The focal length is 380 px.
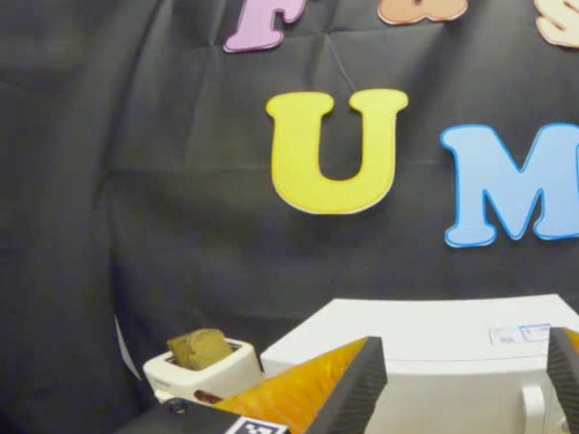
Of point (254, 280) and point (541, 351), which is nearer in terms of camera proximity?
point (541, 351)

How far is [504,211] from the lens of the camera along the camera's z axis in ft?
2.412

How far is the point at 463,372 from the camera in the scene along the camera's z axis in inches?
13.30

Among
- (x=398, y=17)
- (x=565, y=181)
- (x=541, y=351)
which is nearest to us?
(x=541, y=351)

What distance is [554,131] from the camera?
689mm

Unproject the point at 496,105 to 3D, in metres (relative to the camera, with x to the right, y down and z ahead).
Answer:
(0.486, -0.309, 0.749)

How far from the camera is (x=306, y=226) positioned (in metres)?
0.892

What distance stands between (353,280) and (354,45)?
0.686 meters

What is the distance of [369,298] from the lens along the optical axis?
841 mm

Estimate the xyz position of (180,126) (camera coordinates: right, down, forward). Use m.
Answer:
(-0.330, -0.261, 0.998)

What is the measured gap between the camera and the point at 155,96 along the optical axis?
1029 millimetres

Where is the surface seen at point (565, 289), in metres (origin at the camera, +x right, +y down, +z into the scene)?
(0.605, 0.219, 0.661)

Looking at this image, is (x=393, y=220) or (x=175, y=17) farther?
(x=175, y=17)

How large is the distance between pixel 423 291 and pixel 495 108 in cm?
53.8

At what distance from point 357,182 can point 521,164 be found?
0.400 m

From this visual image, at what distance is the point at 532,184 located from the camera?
70.9 cm

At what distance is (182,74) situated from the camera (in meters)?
1.024

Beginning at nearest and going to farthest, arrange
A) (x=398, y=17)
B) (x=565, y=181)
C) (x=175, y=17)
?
(x=565, y=181) → (x=398, y=17) → (x=175, y=17)

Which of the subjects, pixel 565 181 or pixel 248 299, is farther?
pixel 248 299

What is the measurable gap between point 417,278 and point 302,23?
85.5cm

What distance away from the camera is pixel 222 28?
3.354 feet

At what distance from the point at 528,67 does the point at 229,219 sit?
88.9 cm

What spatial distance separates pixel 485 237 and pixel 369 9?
31.39 inches
